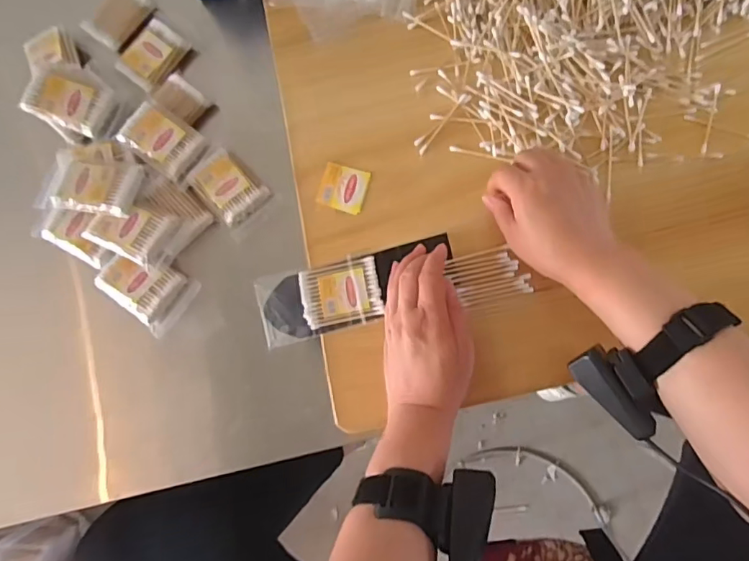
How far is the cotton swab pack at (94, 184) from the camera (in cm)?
52.8
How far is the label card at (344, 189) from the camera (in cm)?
50.3
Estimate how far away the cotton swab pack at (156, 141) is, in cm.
54.6
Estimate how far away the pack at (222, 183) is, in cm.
55.1
